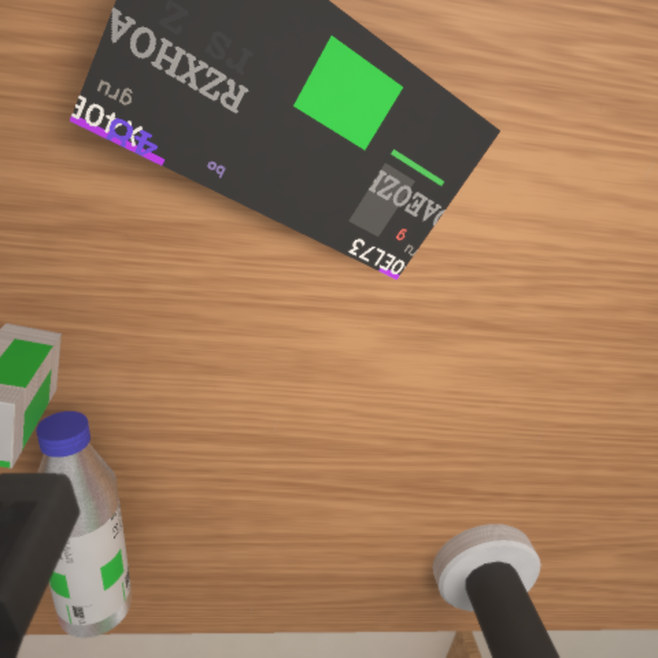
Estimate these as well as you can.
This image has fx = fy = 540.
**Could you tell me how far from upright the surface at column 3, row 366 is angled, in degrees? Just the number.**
0

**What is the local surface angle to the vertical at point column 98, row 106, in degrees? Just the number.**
79

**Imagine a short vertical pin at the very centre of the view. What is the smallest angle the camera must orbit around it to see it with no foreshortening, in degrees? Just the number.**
61

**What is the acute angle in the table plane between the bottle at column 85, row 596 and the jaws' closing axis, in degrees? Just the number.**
87

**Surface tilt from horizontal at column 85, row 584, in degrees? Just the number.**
14

